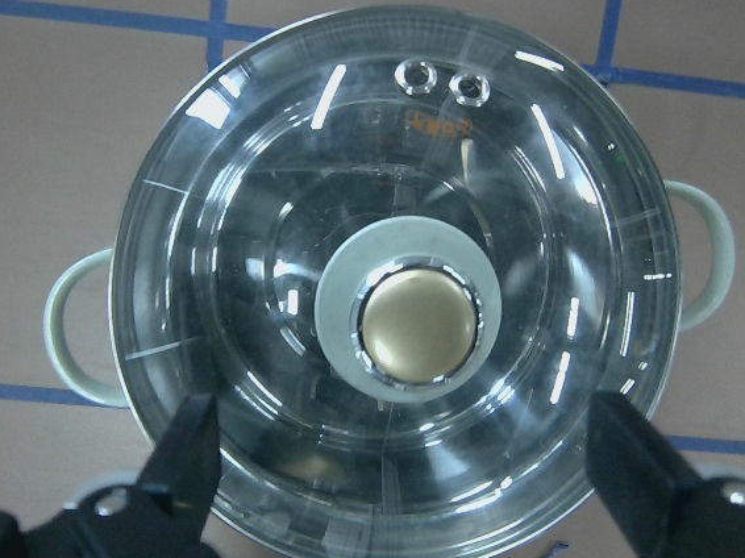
The along-axis distance from the fingertips to the lid located at <396, 241> works out to 0.067 m.
